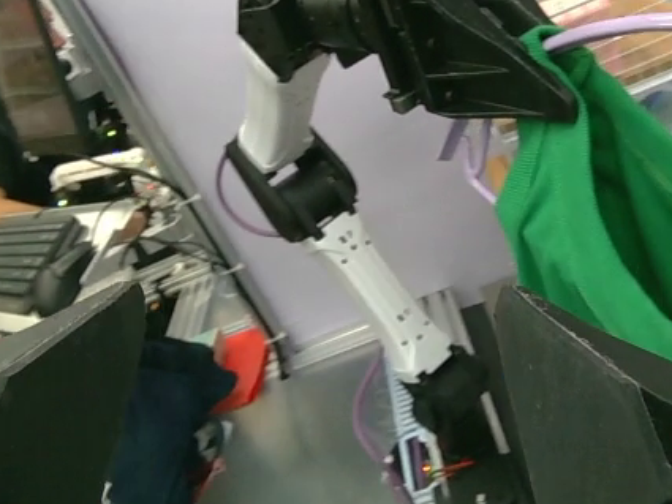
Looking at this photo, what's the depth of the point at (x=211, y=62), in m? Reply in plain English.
Around 0.816 m.
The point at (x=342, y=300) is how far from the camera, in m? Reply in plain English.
The depth is 1.017 m.
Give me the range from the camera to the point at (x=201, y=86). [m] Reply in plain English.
It's about 0.833 m away.
